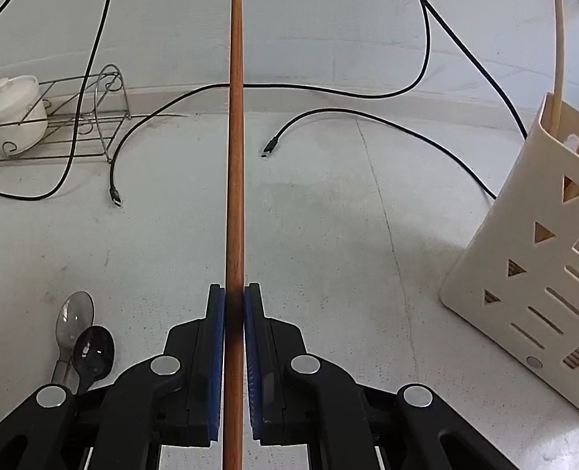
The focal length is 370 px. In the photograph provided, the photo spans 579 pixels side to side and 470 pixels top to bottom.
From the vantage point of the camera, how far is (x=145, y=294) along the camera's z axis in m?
0.276

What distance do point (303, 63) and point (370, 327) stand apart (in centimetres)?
31.0

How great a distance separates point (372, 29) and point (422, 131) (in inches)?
5.71

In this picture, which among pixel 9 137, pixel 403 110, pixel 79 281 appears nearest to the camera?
pixel 79 281

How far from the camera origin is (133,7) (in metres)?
0.331

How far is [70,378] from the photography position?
0.722ft

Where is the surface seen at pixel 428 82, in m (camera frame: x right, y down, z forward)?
(0.189, -0.192, 0.427)

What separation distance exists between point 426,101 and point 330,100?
0.132 m

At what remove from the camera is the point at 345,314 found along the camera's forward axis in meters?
0.278

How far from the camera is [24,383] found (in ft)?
0.690

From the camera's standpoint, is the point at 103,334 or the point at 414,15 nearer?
the point at 103,334

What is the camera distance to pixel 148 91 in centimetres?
41.4

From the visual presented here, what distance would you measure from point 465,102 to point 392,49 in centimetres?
13.1

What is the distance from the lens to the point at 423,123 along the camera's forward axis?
453 millimetres

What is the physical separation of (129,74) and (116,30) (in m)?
0.064

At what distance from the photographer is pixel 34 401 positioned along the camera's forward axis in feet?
0.190

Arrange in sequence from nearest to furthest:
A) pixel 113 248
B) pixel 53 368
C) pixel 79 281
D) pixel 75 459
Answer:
pixel 75 459, pixel 53 368, pixel 79 281, pixel 113 248

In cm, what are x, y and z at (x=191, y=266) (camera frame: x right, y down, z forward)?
(-8.1, 2.7, 29.7)

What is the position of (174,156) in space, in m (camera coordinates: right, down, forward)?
(-0.127, -0.087, 0.386)

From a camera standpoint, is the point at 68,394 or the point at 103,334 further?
the point at 103,334

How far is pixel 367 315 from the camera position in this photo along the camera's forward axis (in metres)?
0.278

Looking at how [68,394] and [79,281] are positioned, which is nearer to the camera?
[68,394]

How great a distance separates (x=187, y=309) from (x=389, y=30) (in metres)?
0.372
